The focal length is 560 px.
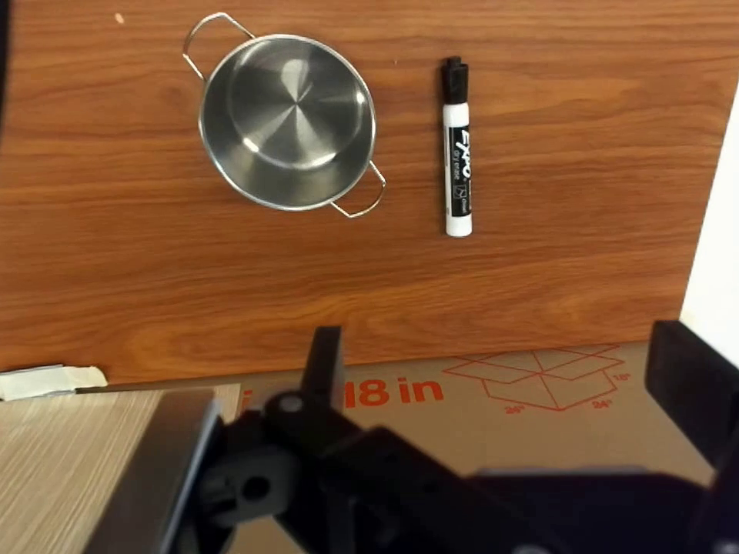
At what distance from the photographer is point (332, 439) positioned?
0.10 m

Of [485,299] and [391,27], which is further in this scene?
[485,299]

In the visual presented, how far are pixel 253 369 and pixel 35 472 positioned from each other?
0.527 feet

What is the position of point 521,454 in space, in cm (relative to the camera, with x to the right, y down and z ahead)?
(10.4, 12.1, 38.1)

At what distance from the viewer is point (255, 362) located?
465 mm

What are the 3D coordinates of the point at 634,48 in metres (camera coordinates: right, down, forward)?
(0.179, -0.154, 0.372)

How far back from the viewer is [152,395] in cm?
46.2

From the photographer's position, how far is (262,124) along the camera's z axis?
38.1 centimetres

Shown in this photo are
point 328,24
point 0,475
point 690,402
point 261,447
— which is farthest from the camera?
point 0,475

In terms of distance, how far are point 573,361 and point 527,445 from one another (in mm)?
113

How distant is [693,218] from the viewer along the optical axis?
430mm

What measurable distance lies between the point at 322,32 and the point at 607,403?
333 millimetres

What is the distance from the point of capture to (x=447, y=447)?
39.2 centimetres

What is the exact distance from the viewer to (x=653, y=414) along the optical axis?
16.03 inches

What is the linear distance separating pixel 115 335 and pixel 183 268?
0.08 meters

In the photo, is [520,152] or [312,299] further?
[312,299]

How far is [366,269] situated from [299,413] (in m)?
0.32

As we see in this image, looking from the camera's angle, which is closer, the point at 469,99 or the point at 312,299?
the point at 469,99

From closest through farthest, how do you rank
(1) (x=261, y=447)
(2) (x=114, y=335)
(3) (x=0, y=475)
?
(1) (x=261, y=447), (3) (x=0, y=475), (2) (x=114, y=335)

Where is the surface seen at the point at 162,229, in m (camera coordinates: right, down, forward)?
(-0.147, -0.034, 0.411)

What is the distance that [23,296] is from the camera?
427mm

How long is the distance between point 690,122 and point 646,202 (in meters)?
0.06

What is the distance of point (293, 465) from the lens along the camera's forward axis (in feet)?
0.35
